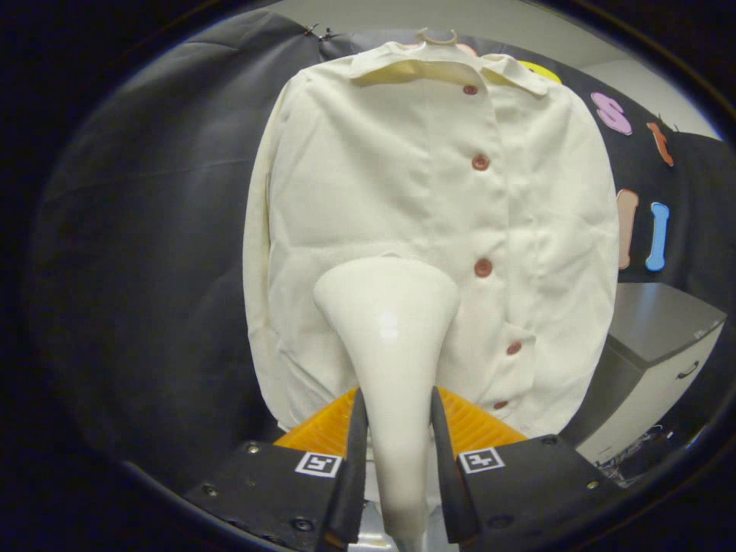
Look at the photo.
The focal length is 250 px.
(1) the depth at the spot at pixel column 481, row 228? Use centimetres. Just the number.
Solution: 16.8
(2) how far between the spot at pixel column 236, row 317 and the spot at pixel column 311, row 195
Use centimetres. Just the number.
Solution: 27.3
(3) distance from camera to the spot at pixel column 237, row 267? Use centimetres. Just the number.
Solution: 35.1
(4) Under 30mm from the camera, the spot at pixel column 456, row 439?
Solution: No.
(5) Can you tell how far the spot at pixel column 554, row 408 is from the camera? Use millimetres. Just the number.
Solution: 172
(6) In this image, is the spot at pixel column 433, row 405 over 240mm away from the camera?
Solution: No.
